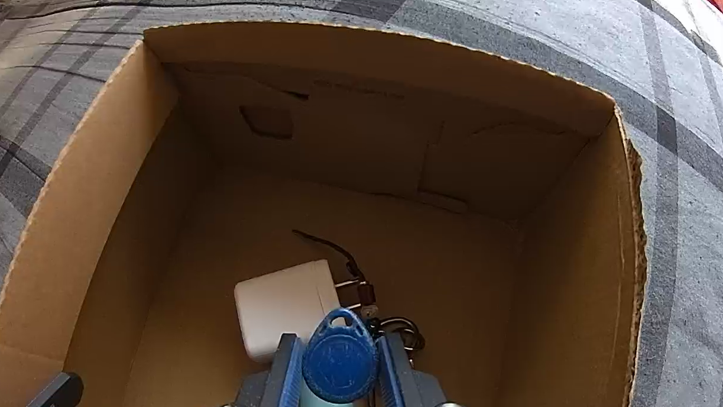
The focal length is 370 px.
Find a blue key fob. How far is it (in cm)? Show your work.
Position in the image: (340, 361)
Edges: (317, 395), (365, 328)
Size in pixels = √((365 - 317)² + (395 - 328)²) = 82 px
Real size ≈ 2.8 cm
Distance = focal length × real size / size in pixels = 370 × 2.8 / 82 = 12.6 cm
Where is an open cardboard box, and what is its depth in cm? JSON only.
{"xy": [70, 207], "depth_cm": 11.9}
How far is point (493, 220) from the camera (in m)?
0.204
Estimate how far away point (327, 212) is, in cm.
21.3
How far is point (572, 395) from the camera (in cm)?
10.0
